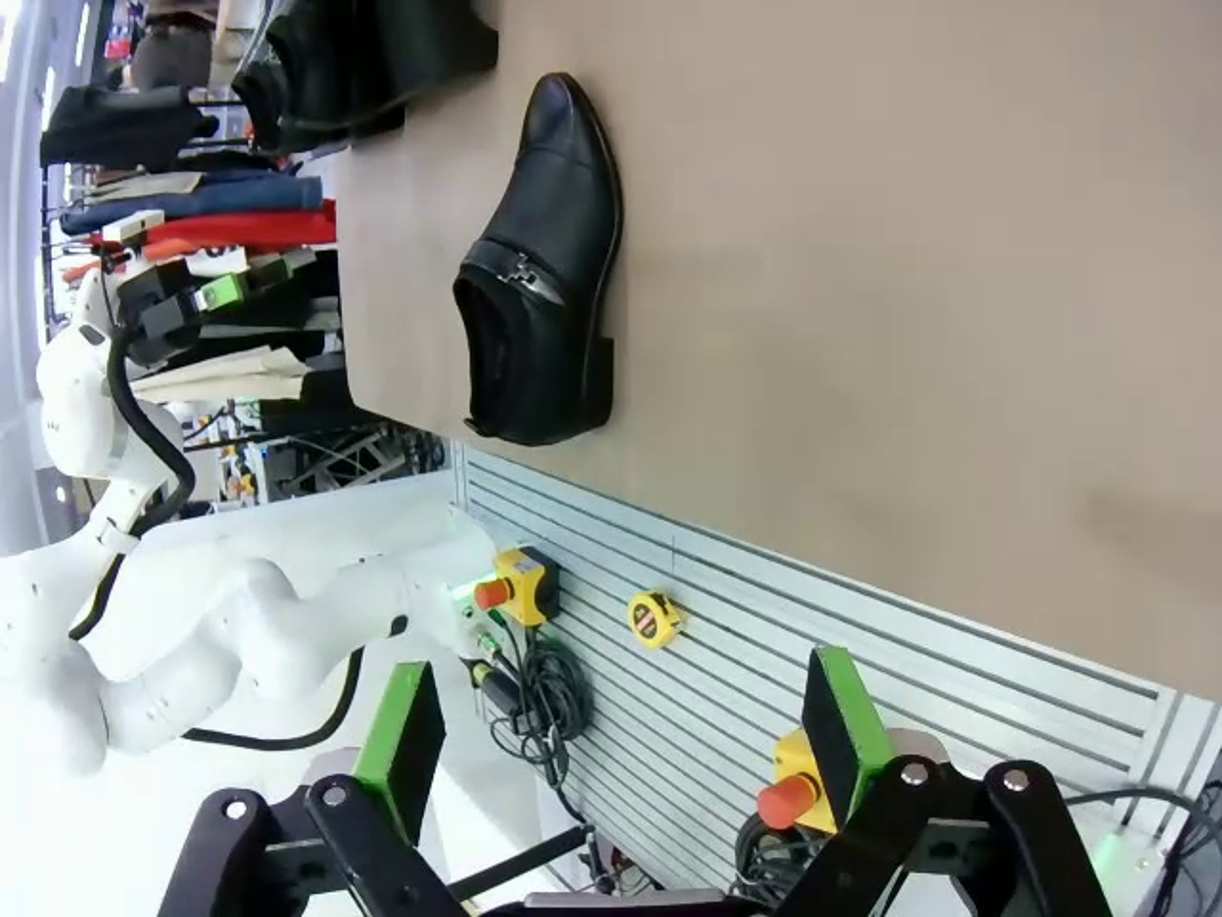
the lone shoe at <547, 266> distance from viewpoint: 448 mm
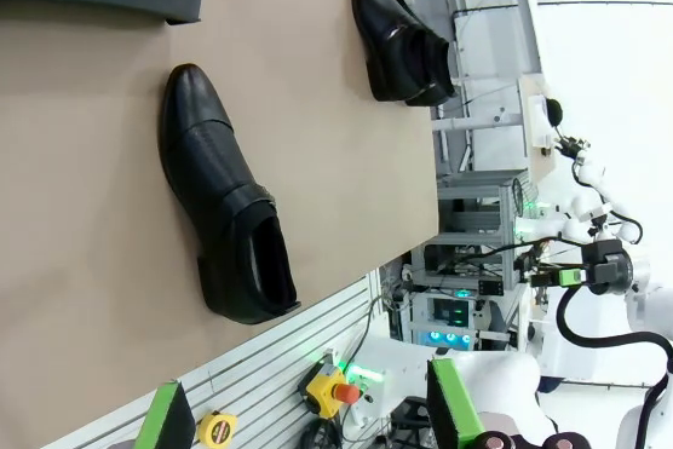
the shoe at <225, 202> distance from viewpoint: 397 mm
